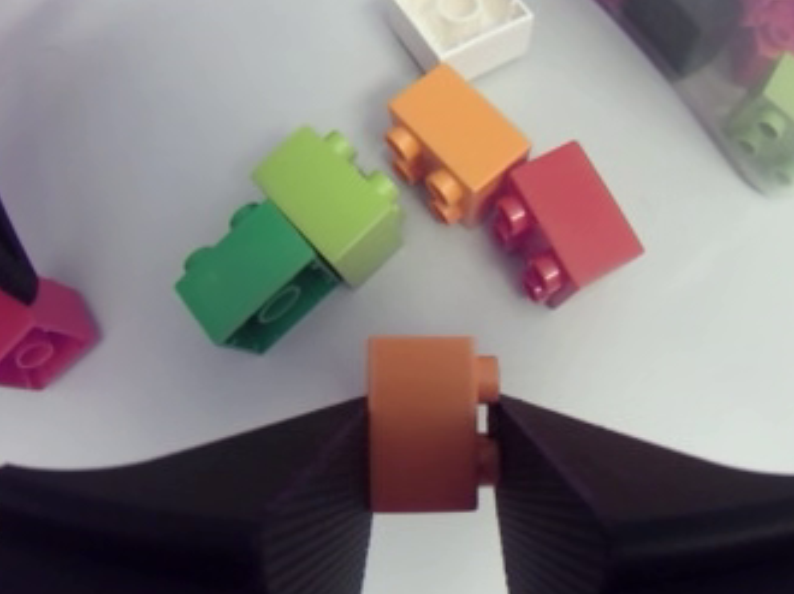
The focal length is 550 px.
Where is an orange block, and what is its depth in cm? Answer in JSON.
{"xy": [458, 133], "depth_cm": 12.7}
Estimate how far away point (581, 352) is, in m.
0.145
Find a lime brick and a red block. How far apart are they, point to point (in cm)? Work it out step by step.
Lime brick: pixel (330, 200), depth: about 12.3 cm
Red block: pixel (571, 220), depth: about 12.1 cm
Offset in the image plane: about 5.5 cm
Depth offset = 12.3 - 12.1 = 0.2 cm
Distance = sqrt(offset in the image plane^2 + depth offset^2) = sqrt(5.5^2 + 0.2^2) = 5.5 cm
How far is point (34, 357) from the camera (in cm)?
12.8
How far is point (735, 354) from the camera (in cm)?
14.3
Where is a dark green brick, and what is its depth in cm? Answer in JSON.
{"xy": [253, 277], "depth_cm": 11.9}
